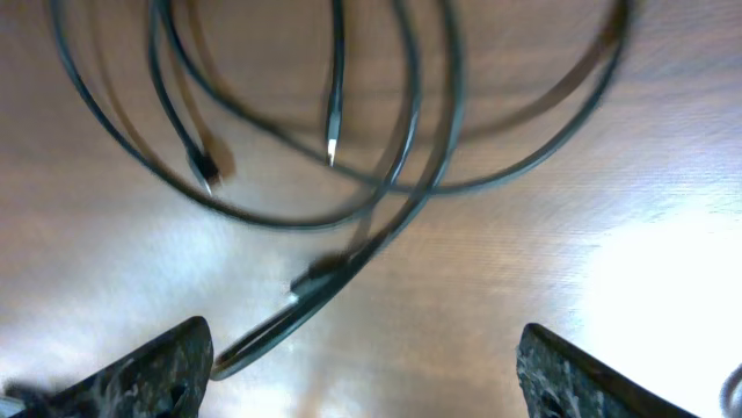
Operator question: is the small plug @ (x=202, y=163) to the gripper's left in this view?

yes

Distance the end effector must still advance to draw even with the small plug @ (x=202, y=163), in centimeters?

17.4 centimetres

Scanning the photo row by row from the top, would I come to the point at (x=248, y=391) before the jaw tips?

no

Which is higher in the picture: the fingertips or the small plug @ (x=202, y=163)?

the small plug @ (x=202, y=163)

